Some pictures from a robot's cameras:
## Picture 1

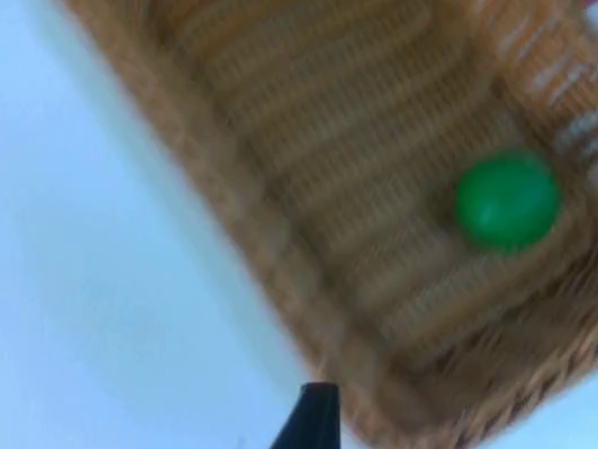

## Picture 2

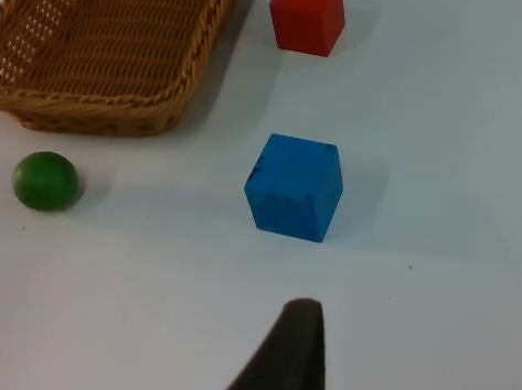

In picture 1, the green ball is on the right.
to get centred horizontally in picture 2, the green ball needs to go right.
